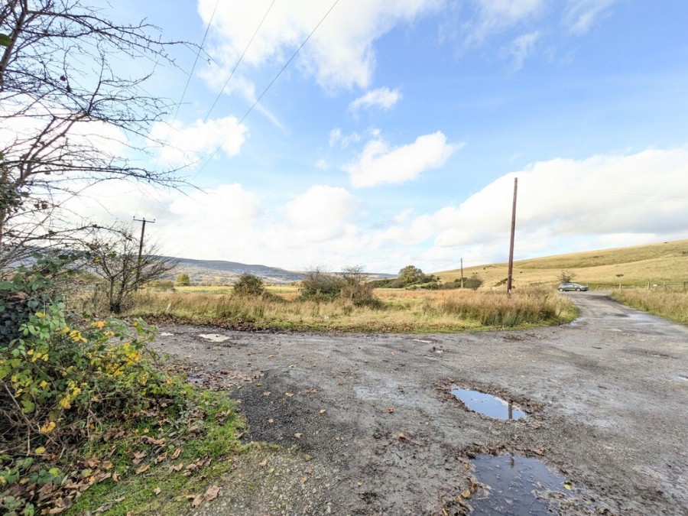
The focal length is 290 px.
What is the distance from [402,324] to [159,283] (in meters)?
13.4

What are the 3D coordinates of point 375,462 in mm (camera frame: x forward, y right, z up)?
(3158, 341, -2193)

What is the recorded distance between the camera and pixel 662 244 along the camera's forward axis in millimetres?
76688

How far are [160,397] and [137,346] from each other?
0.87 metres

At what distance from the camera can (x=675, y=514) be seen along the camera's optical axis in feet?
8.39

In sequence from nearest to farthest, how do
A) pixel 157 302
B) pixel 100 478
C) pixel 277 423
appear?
pixel 100 478, pixel 277 423, pixel 157 302

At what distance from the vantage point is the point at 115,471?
2.87 m

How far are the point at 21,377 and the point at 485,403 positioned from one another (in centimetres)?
588

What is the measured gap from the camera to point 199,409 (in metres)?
3.95

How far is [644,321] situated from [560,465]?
17.8 metres

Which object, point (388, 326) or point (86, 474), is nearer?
point (86, 474)

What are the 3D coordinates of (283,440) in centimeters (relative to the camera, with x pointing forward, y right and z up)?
(352, -72, -219)

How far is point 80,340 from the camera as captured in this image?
330 centimetres

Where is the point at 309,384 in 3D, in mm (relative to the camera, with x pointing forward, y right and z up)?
(5352, -619, -2296)

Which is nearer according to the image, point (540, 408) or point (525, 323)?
point (540, 408)

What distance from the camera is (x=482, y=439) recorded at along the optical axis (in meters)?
3.70

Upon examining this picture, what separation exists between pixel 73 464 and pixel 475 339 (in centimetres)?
1048

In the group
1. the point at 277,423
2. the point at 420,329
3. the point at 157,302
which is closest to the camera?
the point at 277,423

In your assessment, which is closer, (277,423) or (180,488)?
(180,488)

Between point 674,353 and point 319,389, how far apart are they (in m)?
10.5

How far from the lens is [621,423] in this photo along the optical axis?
13.9 feet

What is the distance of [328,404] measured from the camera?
4.52 m

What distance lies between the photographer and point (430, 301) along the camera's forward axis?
18.1 meters
